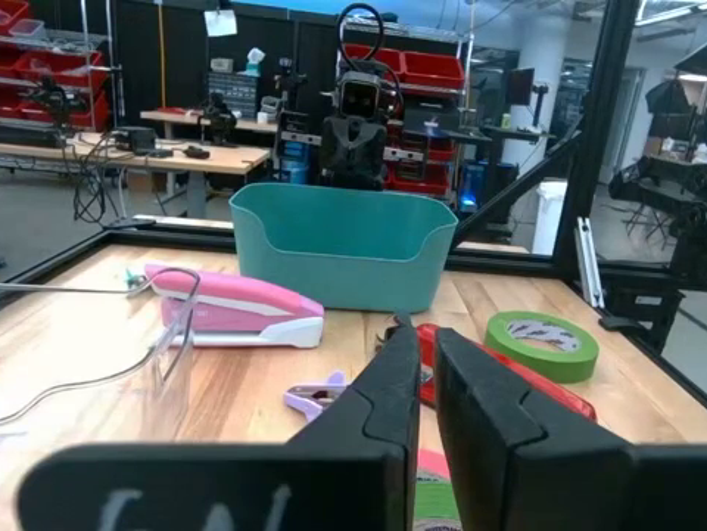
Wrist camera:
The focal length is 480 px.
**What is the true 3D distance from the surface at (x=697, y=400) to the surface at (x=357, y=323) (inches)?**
14.3 inches.

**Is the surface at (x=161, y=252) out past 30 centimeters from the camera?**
Yes.

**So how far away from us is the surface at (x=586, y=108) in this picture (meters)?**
0.676 meters.

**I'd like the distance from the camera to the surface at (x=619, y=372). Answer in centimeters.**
49.4 centimeters.

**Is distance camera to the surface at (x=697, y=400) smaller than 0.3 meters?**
No.

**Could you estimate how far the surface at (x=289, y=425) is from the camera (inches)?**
14.8 inches.

